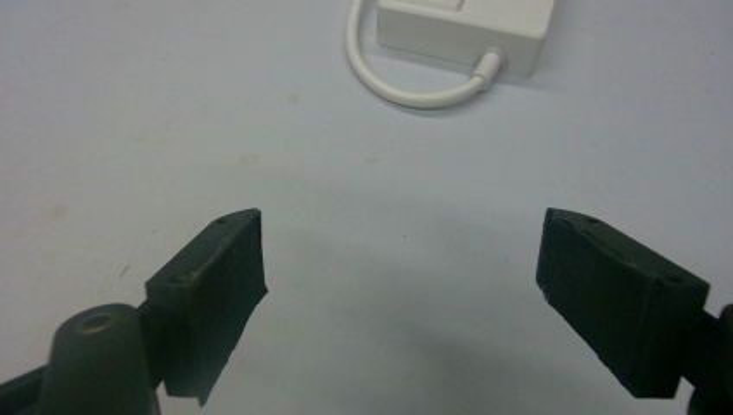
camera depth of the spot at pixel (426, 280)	146mm
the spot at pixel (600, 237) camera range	79mm
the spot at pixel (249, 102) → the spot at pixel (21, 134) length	121mm
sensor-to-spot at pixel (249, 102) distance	197mm
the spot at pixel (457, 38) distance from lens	191mm
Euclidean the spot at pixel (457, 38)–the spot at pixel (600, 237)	145mm
